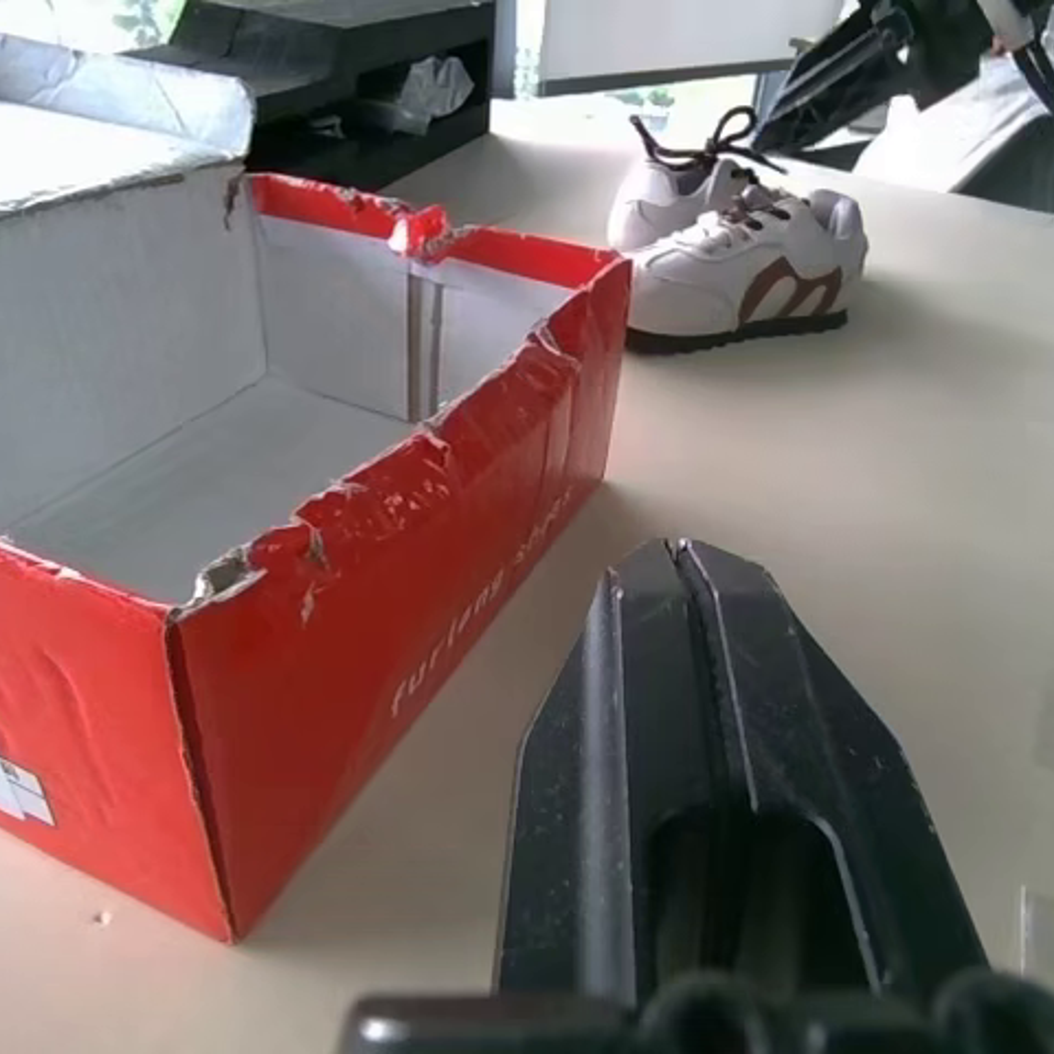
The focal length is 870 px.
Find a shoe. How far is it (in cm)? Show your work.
Pixel: (771, 264)
Edge pixels: (733, 203), (754, 337)
Span in pixels = √((754 − 733)² + (337 − 203)²) = 136 px
True span ≈ 5.7 cm
Depth = focal length × true span / span in pixels = 870 × 5.7 / 136 = 36.5 cm
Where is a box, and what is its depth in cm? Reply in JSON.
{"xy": [249, 438], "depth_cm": 24.2}
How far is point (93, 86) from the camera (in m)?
0.236
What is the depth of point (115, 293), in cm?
20.6
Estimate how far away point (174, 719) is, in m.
0.100
